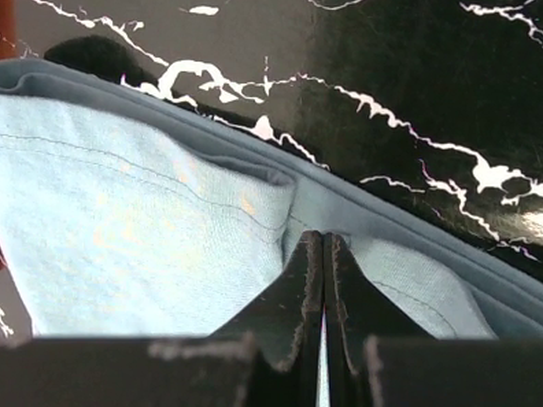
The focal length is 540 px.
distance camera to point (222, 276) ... 20.4 cm.
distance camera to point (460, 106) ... 13.2 cm.
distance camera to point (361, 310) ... 9.2 cm.
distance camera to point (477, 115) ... 13.1 cm.
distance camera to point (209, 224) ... 19.1 cm.
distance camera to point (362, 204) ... 16.0 cm.
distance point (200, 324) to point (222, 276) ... 3.6 cm.
